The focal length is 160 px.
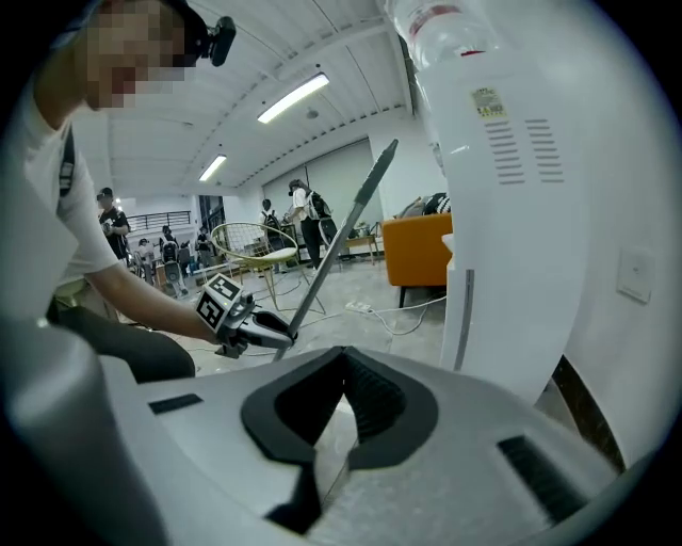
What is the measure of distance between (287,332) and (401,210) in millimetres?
3065

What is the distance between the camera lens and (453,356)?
12.58 inches

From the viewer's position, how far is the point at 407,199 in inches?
107.95

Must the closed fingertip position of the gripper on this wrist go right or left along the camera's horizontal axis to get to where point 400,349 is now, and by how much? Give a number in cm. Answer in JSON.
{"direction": "right", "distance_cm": 25.0}

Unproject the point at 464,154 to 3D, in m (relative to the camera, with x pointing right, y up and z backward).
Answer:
(0.221, 0.208, -0.216)

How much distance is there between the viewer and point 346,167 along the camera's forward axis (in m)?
3.193

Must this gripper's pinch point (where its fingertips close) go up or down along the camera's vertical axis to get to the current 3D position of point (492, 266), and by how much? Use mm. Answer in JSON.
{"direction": "up", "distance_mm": 57}

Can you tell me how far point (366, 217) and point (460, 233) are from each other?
3210 millimetres

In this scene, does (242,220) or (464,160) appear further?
(242,220)

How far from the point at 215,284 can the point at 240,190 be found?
5917 millimetres

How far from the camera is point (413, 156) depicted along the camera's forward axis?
2.480 metres

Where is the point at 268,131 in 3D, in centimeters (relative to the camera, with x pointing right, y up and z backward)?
(-146.9, 266.2, -241.9)

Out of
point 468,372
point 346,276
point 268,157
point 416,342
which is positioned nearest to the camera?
point 468,372

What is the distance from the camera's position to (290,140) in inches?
115.72

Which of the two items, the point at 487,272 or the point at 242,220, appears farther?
the point at 242,220

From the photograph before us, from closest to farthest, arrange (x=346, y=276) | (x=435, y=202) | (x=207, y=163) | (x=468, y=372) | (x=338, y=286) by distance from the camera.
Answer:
(x=468, y=372)
(x=435, y=202)
(x=338, y=286)
(x=346, y=276)
(x=207, y=163)

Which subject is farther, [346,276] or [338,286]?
[346,276]

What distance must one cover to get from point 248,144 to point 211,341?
4.019 meters

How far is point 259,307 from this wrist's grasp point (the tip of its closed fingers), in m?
0.288

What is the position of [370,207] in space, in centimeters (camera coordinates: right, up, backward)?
(56.0, 126.0, -321.2)

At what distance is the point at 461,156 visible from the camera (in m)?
0.220

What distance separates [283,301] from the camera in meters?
1.493

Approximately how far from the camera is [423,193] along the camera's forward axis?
8.457 feet

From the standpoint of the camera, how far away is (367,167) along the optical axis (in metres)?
3.017

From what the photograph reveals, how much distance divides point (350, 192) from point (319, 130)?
1532 mm

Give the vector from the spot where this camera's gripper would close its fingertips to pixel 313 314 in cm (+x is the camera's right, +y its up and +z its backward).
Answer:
(-20.2, -27.3, -100.2)

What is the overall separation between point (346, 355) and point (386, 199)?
10.652 ft
